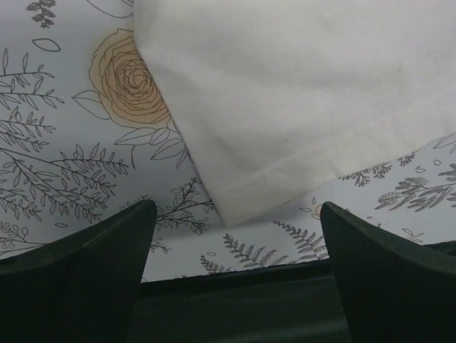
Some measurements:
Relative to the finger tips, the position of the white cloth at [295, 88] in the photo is higher.
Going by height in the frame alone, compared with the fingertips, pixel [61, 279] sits lower.
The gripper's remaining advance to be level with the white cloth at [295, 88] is 0.035 metres.
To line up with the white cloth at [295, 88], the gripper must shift right.
